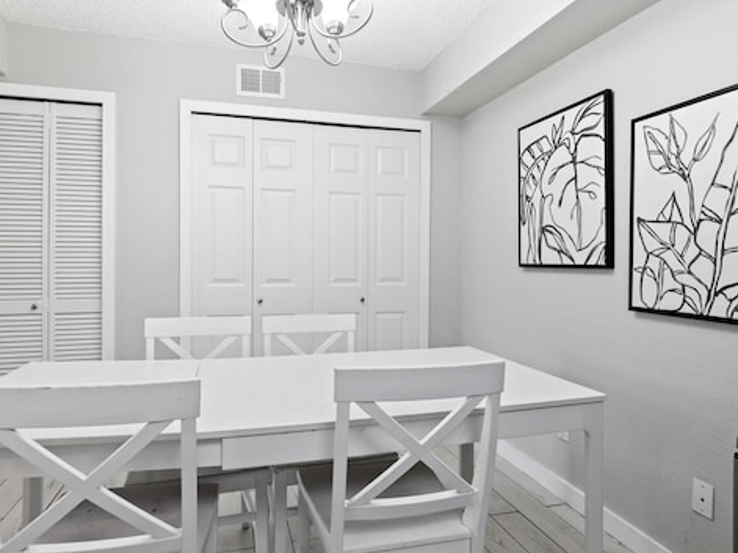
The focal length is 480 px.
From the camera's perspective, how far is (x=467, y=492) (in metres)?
1.36

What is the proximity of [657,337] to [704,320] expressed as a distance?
0.74ft

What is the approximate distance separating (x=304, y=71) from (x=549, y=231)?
6.07 feet

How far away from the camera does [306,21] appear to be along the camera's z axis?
1.71 m

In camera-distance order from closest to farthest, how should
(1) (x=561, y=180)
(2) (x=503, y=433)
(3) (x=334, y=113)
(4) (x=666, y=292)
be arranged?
(2) (x=503, y=433), (4) (x=666, y=292), (1) (x=561, y=180), (3) (x=334, y=113)

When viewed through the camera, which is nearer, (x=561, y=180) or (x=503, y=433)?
(x=503, y=433)

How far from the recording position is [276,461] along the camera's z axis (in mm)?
1308

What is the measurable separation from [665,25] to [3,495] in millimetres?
3645

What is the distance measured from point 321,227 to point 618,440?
204 cm

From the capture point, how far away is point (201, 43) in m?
2.88

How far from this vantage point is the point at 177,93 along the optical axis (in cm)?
289

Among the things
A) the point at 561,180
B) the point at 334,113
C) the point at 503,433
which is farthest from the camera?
the point at 334,113

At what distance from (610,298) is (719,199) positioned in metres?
0.64

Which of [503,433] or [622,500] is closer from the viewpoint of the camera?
[503,433]

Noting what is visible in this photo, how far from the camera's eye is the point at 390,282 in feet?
11.2

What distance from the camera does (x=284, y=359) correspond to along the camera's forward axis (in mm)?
2065

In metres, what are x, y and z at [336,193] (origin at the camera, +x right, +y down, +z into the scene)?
(-0.23, -0.57, 3.26)

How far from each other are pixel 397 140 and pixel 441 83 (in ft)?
1.58

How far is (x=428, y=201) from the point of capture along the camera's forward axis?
343 centimetres

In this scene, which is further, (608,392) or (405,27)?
(405,27)

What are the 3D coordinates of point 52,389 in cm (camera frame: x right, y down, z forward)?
(-64, 23, 96)

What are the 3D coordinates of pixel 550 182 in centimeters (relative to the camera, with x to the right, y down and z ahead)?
(94, -49, 253)

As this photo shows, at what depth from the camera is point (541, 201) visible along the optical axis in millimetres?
2614
